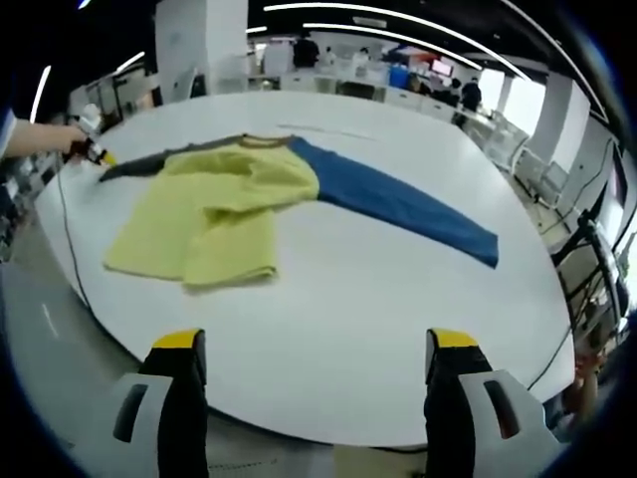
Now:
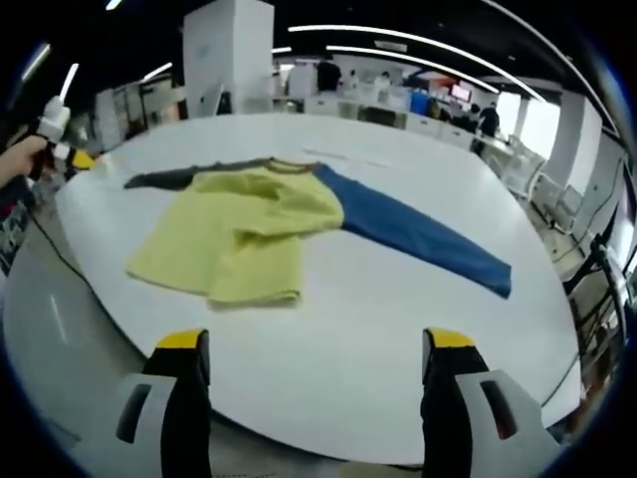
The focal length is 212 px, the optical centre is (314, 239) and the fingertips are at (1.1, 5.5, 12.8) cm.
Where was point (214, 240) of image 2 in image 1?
[187, 222]
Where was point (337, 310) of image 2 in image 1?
[316, 284]
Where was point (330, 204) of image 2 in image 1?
[305, 176]
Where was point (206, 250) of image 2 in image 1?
[180, 233]
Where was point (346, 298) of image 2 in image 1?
[325, 271]
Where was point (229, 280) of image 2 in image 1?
[203, 261]
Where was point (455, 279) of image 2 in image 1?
[438, 248]
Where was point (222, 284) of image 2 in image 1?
[196, 267]
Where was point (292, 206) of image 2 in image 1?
[265, 180]
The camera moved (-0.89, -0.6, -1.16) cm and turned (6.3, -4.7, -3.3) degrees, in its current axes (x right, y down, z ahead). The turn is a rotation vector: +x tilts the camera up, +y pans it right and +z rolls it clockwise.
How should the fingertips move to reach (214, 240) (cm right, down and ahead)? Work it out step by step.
In image 1: (187, 222)
Lens distortion: too large to triangulate
Depth ≈ 27.8 cm
Right of the camera ≈ -14.3 cm
Down from the camera ≈ 0.1 cm
From the fingertips = (right, down, depth) − fingertips = (-14.3, 0.1, 27.8) − (1.1, 5.5, 12.8) = (-15.4, -5.4, 15.0) cm
Would the fingertips close on that exact spot? no
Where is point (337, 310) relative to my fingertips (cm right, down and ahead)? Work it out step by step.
In image 1: (316, 284)
Lens distortion: small
Corrected for the turn = (316, 284) rotated by (-6.3, 4.7, 3.3) degrees = (330, 310)
Parallax in x = 330 − 337 = -7 px, too small to triangulate
Depth ≈ 21.2 cm
Right of the camera ≈ 2.4 cm
Down from the camera ≈ 7.4 cm
From the fingertips = (right, down, depth) − fingertips = (2.4, 7.4, 21.2) − (1.1, 5.5, 12.8) = (1.3, 1.9, 8.4) cm
Would the fingertips close on that exact spot? no
